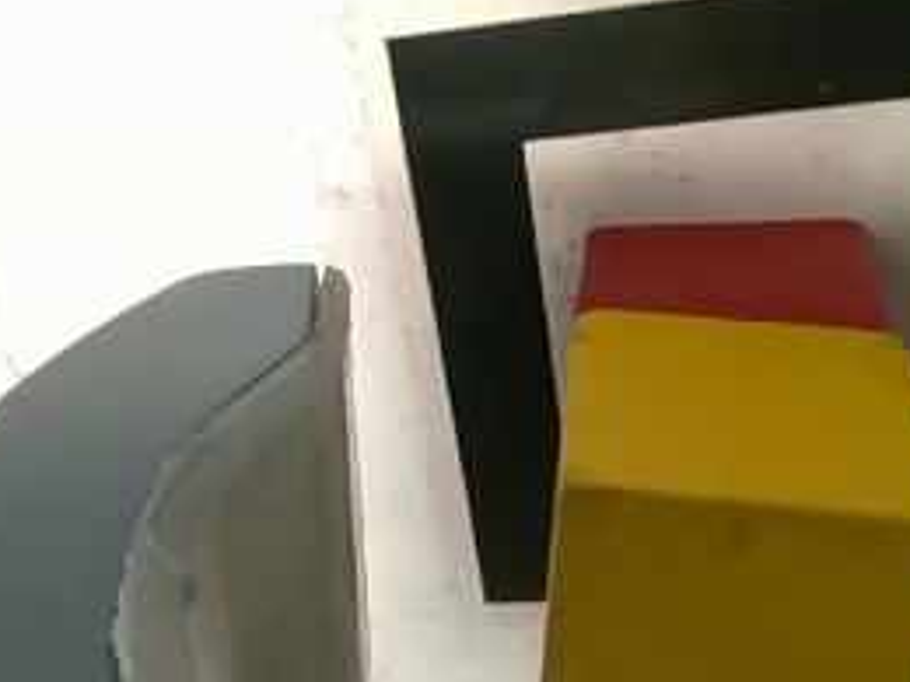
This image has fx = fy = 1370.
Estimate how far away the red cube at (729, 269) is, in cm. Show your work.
Actual size ≈ 4.0 cm
Edges: (583, 264), (884, 275)
Apparent size = √((884 − 583)² + (275 − 264)²) = 301 px
Depth = focal length × actual size / apparent size = 1370 × 4.0 / 301 = 18.2 cm
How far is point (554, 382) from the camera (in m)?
0.227
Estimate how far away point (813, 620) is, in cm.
14.2
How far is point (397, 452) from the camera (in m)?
0.241
